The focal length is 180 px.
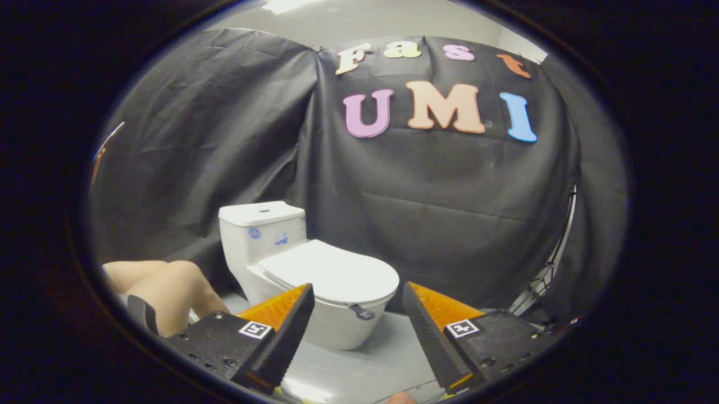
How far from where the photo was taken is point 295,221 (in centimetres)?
74.7

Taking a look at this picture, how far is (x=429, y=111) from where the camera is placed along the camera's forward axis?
706 millimetres

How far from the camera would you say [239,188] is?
0.647 metres

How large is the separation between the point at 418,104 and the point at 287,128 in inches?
27.34

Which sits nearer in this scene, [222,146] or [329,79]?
[222,146]

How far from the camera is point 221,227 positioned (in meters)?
0.526

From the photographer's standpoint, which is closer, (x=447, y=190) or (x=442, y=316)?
(x=442, y=316)

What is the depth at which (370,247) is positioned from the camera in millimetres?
821

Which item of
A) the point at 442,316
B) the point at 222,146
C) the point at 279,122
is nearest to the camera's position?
the point at 442,316

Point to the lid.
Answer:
(331, 272)

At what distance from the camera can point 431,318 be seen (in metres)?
0.084

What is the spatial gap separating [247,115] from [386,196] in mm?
803

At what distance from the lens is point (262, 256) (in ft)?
1.834

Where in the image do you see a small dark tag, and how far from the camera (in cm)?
(361, 312), 37.0 cm

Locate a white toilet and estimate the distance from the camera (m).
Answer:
(292, 264), 0.562 m

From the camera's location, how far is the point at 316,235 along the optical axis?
0.934m

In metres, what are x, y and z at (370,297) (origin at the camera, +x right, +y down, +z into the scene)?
(0.015, 0.271, 0.406)

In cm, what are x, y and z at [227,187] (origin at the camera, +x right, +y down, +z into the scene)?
(-57.5, -8.7, 59.1)

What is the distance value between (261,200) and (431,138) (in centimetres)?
83.4

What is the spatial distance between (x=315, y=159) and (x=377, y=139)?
352mm
